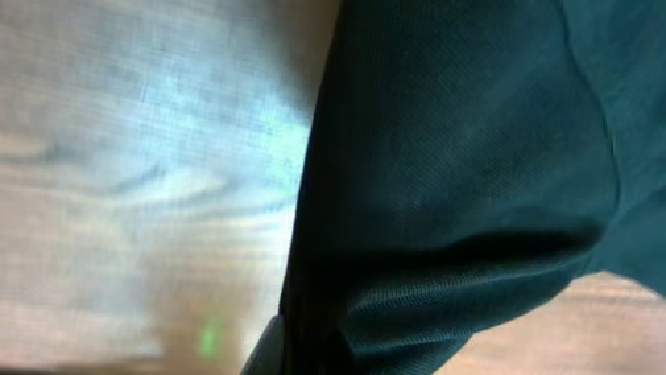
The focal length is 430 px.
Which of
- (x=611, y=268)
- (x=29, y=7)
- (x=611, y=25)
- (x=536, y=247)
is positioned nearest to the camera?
(x=29, y=7)

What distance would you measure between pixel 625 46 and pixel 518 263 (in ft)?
0.351

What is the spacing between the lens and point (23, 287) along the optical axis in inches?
8.38

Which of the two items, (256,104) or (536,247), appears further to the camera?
(536,247)

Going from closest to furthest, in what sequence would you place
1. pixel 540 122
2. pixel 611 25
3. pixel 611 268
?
pixel 611 25
pixel 540 122
pixel 611 268

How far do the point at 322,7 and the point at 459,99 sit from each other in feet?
0.206

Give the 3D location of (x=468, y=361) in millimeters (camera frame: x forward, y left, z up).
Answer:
(318, -98, -126)

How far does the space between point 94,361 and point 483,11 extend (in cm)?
29.7

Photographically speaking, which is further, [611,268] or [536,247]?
[611,268]

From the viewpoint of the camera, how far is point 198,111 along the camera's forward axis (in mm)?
155

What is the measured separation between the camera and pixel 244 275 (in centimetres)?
22.4

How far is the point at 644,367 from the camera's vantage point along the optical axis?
1.166 feet

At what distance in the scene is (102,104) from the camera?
5.86 inches

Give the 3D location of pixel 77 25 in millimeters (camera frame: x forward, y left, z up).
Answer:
(130, 81, 51)

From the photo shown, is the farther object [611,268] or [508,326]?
[508,326]

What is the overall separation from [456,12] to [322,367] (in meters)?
0.121

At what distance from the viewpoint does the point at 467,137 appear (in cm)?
17.4

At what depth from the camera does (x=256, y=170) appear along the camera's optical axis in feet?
0.580

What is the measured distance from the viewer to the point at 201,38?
137 mm

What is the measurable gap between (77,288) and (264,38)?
172 mm

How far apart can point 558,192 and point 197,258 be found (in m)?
0.175

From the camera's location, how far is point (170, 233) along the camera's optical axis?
0.197 m

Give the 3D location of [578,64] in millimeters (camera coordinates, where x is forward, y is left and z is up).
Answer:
(166, -92, 47)
